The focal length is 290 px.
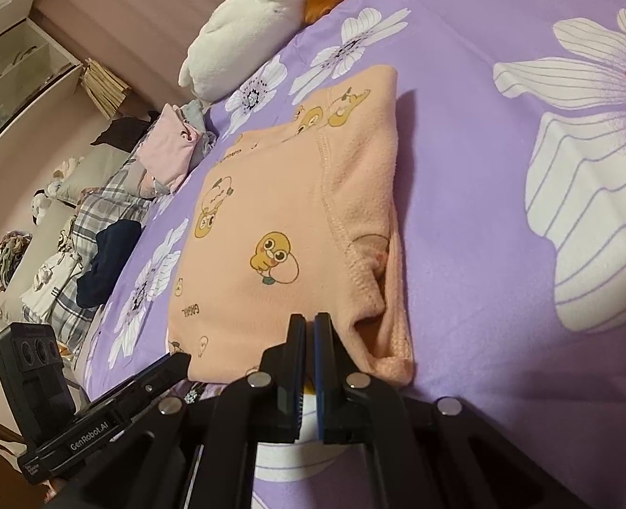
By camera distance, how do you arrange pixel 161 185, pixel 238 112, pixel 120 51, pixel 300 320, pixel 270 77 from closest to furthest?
pixel 300 320 → pixel 270 77 → pixel 238 112 → pixel 161 185 → pixel 120 51

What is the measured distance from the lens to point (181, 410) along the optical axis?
0.065 m

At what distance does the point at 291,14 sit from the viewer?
1.521ft

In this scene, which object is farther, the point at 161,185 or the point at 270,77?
the point at 161,185

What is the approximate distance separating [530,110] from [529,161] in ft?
0.117

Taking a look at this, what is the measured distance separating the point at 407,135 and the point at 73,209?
1.664 meters

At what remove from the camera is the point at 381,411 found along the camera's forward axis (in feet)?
0.209

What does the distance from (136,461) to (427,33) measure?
0.367 metres

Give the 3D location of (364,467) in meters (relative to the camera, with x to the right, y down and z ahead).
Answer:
(0.016, 0.066, 0.071)

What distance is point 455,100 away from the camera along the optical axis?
0.438 feet

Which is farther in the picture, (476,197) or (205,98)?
(205,98)

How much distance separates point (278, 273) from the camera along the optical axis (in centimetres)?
13.1

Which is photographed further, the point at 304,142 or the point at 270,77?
the point at 270,77

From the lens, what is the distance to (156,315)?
27.1 centimetres

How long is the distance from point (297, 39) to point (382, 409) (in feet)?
2.164

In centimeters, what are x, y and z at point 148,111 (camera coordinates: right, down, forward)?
(-106.2, -90.6, 147.4)

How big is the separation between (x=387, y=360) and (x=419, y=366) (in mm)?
10

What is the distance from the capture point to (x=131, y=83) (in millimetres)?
1382

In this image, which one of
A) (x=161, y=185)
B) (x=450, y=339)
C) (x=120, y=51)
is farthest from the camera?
(x=120, y=51)

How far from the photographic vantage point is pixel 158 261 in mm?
404

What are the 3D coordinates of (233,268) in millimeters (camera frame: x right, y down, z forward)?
(-41, 7, 147)

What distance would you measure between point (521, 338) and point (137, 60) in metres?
2.052

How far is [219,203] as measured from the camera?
7.17 inches
